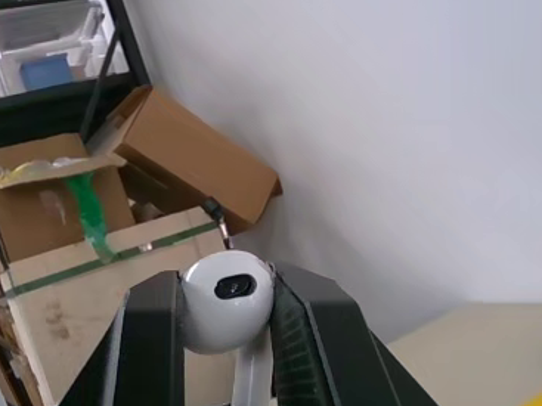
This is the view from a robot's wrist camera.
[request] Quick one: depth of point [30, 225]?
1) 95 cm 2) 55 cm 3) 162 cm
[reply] 1)
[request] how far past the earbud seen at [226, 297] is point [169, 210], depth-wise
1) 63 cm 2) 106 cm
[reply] 2)
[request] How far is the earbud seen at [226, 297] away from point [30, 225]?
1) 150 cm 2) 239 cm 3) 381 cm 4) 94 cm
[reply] 4)
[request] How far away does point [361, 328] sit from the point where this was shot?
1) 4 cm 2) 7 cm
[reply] 2)
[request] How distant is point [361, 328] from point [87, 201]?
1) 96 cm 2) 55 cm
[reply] 1)
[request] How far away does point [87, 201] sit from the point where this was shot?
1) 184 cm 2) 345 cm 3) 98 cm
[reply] 3)
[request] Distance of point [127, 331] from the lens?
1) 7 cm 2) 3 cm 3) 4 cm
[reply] 1)
